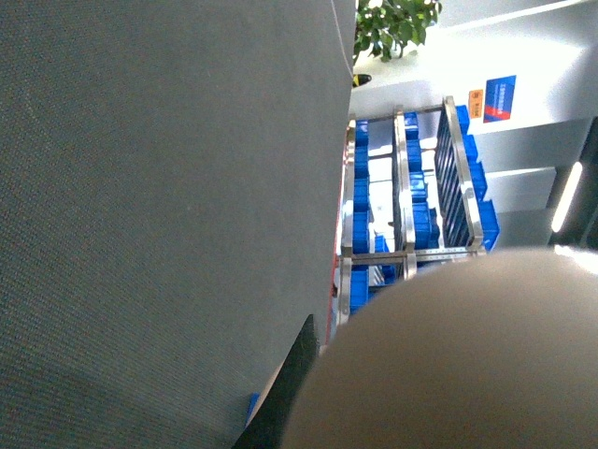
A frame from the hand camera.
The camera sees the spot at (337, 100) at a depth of 39.3 in.
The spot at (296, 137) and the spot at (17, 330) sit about 20.7 in from each other.
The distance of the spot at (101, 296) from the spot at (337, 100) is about 35.2 in.
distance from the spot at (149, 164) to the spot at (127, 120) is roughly 1.3 in
